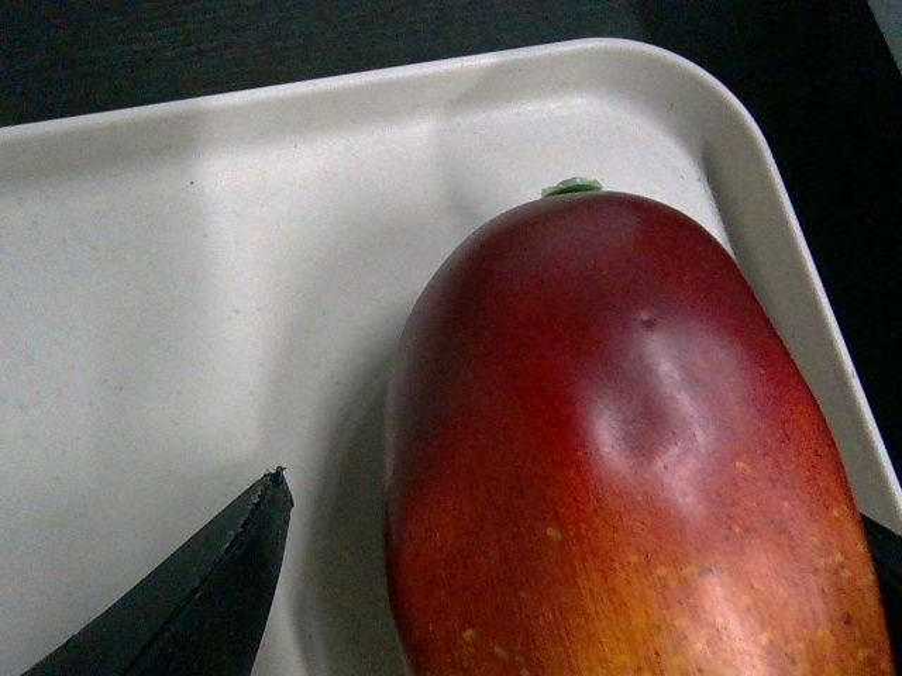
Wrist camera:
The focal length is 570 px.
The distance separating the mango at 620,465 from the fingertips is 3.9 cm.
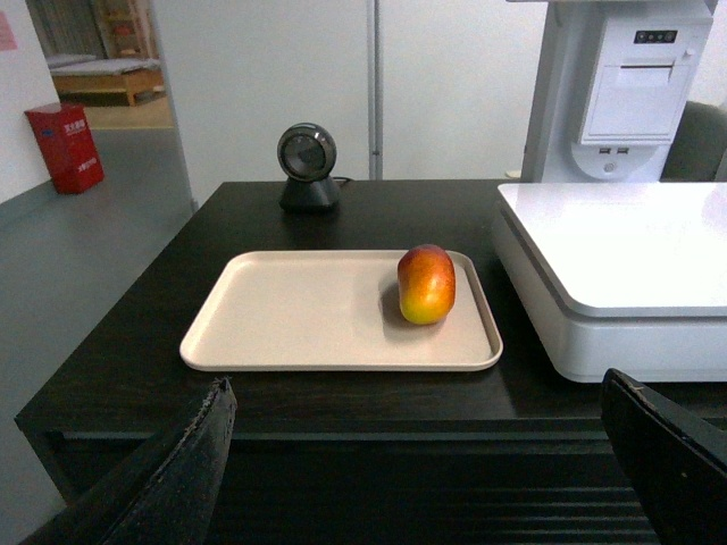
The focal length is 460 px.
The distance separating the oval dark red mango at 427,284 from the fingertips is 34.9 cm.
